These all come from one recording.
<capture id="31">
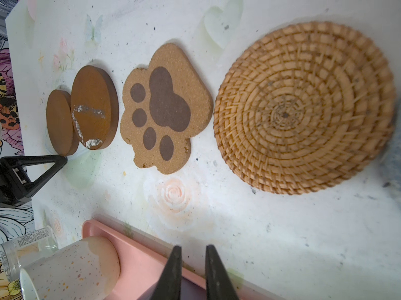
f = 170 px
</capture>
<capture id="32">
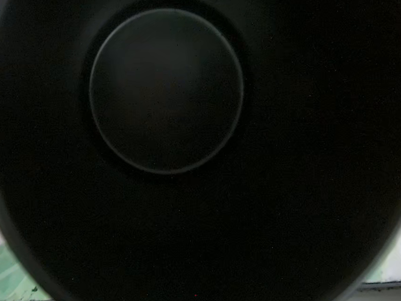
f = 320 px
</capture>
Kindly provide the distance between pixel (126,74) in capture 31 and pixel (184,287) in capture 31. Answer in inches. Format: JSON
{"result_in": 9.1}

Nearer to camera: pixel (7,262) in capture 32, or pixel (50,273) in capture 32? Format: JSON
{"result": "pixel (50,273) in capture 32"}

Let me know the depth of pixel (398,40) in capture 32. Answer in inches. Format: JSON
{"result_in": 2.5}

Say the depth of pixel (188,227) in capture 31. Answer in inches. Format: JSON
{"result_in": 7.0}

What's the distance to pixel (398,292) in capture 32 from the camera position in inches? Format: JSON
{"result_in": 8.1}

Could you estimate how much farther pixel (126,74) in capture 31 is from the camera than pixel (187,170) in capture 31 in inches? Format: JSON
{"result_in": 1.4}

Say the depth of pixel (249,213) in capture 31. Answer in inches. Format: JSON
{"result_in": 5.7}

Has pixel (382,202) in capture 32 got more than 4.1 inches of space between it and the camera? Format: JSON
{"result": false}

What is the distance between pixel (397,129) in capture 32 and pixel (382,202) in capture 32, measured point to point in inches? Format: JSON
{"result_in": 0.5}

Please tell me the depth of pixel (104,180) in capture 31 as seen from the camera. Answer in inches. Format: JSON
{"result_in": 10.0}

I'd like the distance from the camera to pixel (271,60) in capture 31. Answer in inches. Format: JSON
{"result_in": 4.8}

